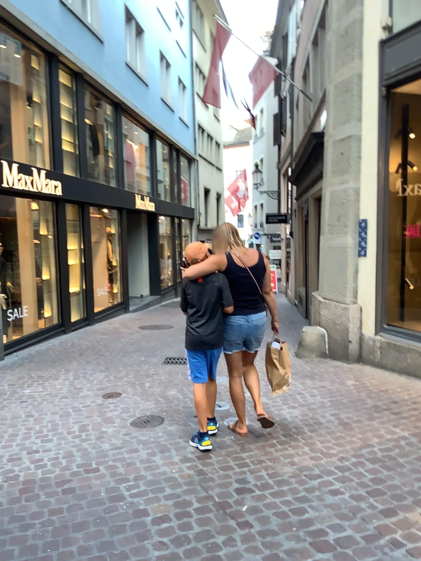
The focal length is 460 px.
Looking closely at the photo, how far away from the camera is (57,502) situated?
2625 millimetres

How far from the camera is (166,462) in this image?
3.11m

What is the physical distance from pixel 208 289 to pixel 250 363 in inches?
28.7

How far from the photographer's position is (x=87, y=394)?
15.2 ft

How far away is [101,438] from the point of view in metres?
3.54

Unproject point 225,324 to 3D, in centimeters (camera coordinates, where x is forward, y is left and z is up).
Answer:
(340, -12, -37)

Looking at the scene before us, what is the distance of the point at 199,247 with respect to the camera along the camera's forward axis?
3.38 metres

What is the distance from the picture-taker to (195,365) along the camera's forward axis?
3350 millimetres

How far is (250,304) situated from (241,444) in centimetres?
102

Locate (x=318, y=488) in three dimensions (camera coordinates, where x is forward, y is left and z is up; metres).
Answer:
(2.69, -0.63, -1.24)

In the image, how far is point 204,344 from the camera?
3.34 meters

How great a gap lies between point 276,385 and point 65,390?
231cm

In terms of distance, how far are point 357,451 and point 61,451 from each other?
2.07 m

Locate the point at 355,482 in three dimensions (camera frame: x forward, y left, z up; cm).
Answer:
(275, -86, -123)

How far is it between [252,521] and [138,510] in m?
0.62

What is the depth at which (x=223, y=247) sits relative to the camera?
3367 mm

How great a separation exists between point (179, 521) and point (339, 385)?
2.76 m

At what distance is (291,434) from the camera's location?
11.6 feet
